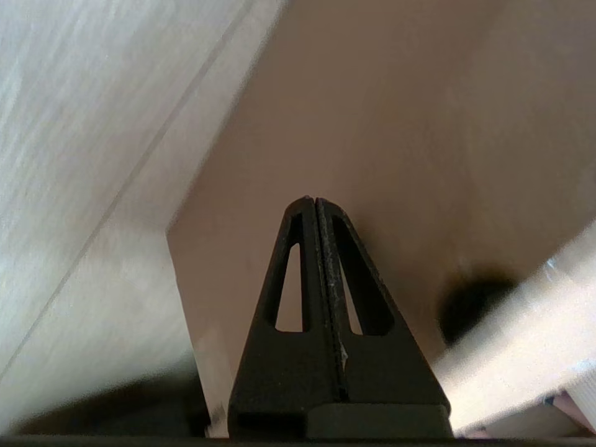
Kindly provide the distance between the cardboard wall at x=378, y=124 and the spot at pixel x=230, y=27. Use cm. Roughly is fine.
10 centimetres
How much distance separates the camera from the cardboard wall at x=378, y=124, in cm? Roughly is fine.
13 centimetres
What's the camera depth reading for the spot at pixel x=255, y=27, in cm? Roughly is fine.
19 centimetres
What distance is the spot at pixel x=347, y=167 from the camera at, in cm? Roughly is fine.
14 centimetres
